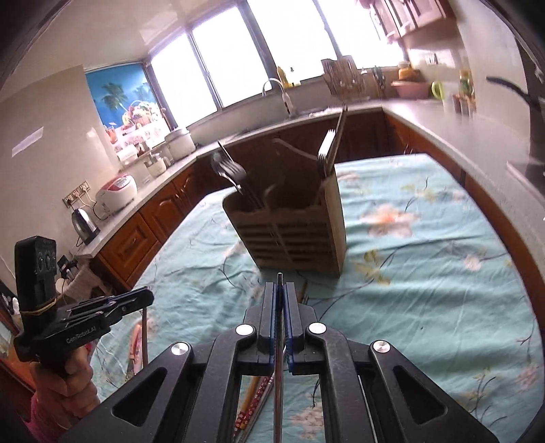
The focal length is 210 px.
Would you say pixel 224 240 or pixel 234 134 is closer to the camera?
pixel 224 240

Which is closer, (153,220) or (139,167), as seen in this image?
(153,220)

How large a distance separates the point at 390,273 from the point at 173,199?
1.399 m

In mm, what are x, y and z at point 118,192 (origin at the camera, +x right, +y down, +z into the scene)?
(-1017, -271, 1055)

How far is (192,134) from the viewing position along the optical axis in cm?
201.6

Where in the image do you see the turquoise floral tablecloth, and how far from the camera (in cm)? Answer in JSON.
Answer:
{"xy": [425, 272], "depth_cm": 23.0}

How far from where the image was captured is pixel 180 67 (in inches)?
63.00

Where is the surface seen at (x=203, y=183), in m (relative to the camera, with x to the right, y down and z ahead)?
(-0.593, -0.411, 1.594)

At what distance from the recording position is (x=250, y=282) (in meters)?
0.334

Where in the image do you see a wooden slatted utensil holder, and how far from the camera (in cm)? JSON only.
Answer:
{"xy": [290, 232], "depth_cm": 27.0}

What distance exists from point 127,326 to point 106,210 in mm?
1243

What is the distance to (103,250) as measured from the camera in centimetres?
80.7

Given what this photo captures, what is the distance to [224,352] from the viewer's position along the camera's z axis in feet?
0.209

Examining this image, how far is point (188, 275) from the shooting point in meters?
0.404

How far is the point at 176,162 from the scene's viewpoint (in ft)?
5.664

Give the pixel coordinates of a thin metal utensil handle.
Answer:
[279,357]

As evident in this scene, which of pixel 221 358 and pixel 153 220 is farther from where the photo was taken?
pixel 153 220

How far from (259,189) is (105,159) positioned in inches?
68.63

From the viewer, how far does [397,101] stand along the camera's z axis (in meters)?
1.030

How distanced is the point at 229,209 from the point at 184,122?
95.36 inches
